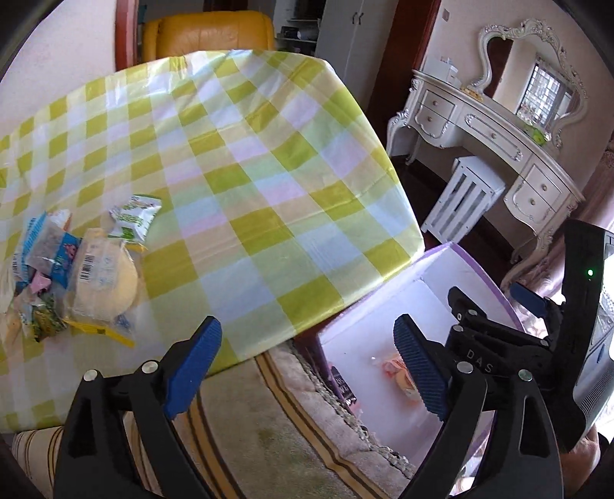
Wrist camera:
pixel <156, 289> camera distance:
19.7 centimeters
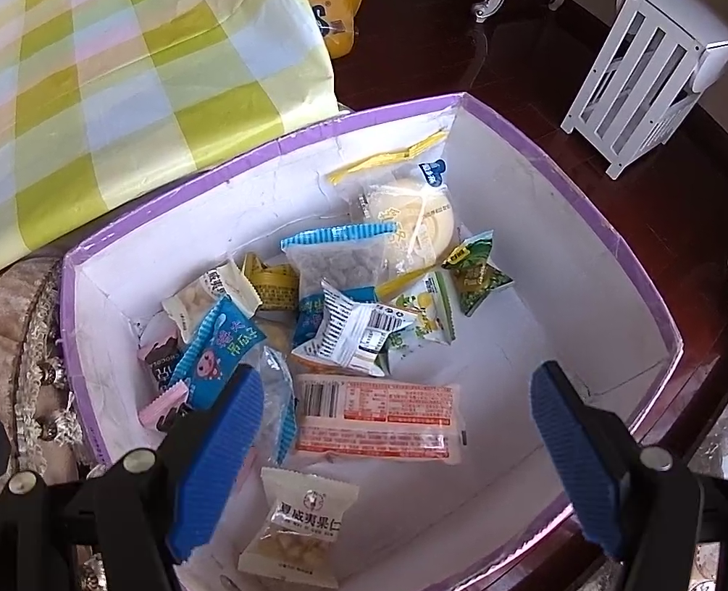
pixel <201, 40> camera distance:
26.4 centimeters
